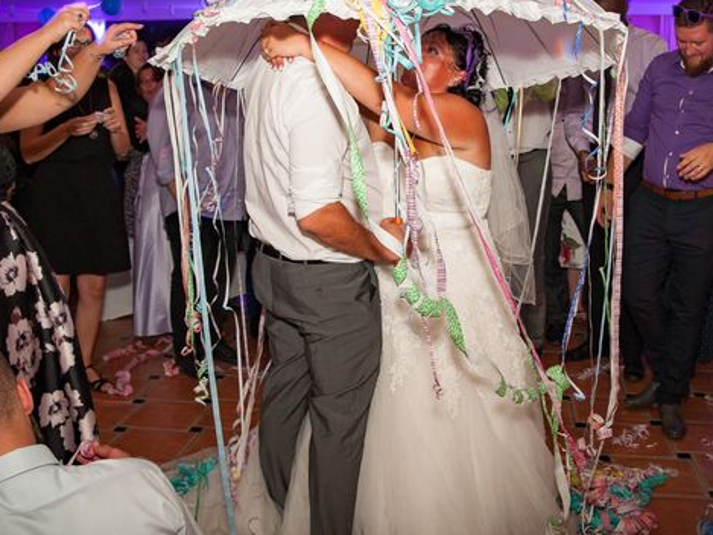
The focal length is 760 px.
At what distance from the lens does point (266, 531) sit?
8.21 ft

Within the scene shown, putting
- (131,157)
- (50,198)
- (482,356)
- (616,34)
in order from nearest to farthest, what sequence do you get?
(616,34) → (482,356) → (50,198) → (131,157)

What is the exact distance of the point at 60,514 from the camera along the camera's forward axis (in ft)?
3.94

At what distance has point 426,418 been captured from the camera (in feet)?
7.32

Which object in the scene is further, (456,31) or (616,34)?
(456,31)

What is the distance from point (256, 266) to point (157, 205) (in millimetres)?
2311

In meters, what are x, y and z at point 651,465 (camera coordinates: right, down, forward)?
(1.16, 0.78, 2.98)

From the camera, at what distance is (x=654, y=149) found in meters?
3.19

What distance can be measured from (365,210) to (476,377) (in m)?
0.81

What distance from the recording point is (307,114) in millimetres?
1907

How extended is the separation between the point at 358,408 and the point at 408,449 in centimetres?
19

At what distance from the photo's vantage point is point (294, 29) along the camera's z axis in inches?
77.9

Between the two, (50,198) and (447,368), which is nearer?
(447,368)

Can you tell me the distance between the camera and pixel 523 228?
110 inches

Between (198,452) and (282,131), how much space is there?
172cm

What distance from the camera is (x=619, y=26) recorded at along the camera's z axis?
67.9 inches

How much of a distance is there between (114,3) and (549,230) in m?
6.23

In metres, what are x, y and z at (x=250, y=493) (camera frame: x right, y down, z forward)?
(-0.35, 0.74, 2.55)

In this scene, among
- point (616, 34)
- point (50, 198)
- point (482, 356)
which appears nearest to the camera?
point (616, 34)

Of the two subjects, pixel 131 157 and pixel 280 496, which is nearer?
pixel 280 496

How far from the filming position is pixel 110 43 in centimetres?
207

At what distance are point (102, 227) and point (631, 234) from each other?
248 centimetres

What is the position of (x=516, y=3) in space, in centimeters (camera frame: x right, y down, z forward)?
(35, -58, 162)
